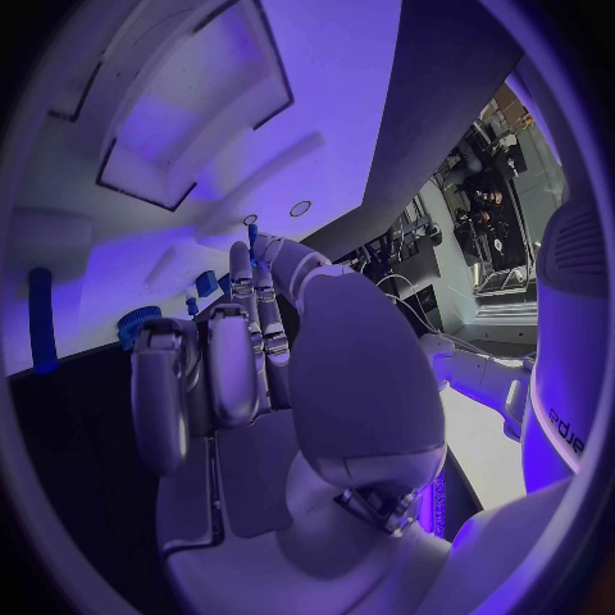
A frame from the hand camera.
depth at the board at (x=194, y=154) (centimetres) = 4.9
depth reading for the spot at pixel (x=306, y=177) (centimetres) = 12.0
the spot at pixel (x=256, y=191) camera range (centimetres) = 10.6
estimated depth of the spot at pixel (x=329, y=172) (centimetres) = 13.2
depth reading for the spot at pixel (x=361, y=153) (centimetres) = 12.3
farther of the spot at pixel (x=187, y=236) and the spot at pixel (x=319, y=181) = spot at pixel (x=319, y=181)
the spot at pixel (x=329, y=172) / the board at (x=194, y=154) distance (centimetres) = 11.5
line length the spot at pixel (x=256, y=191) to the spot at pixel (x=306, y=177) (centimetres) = 4.1
